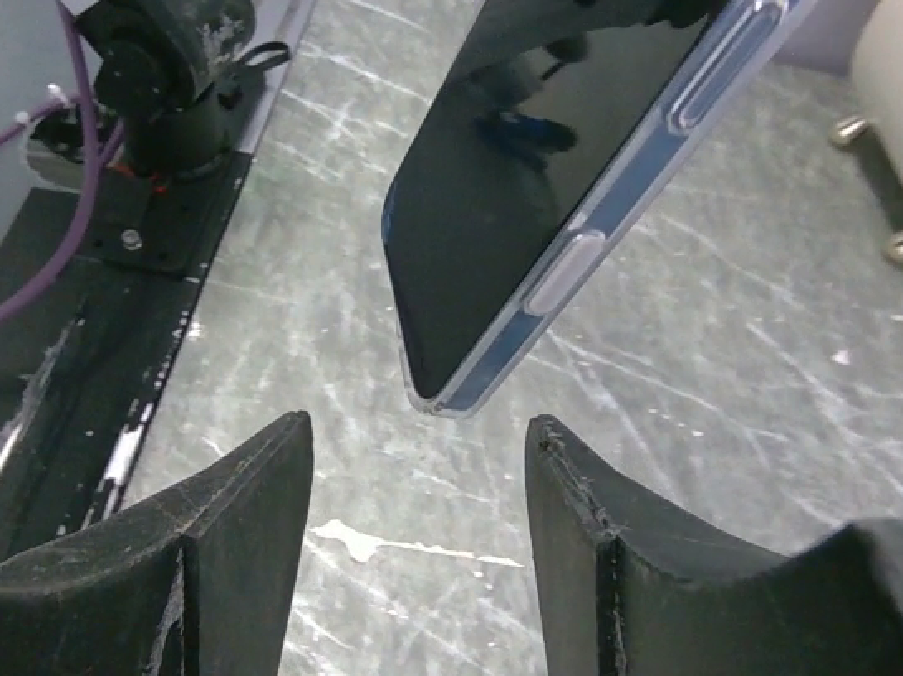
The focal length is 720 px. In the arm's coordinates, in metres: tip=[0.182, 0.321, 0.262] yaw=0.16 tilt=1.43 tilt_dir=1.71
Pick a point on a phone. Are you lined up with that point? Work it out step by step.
Phone: at (607, 58)
Spot straight below the gripper: (361, 644)
Gap right in the picture ≈ 0.022 m
Gap up in the picture ≈ 0.035 m
Picture right, in the arm's axes = (cos(yaw), sin(yaw)) = (cos(0.16), sin(0.16)) = (0.987, 0.159)
Picture up, in the arm's axes = (-sin(yaw), cos(yaw)) = (-0.159, 0.987)
Move = gap right × picture right + gap up × picture up = 0.022 × (0.987, 0.159) + 0.035 × (-0.159, 0.987) = (0.016, 0.038) m
New position = tip + move = (0.182, 0.321) + (0.016, 0.038) = (0.198, 0.359) m
Distance to move = √(0.016² + 0.038²) = 0.041 m
Lined up (within 0.02 m)? 0.041 ≥ 0.02, so no
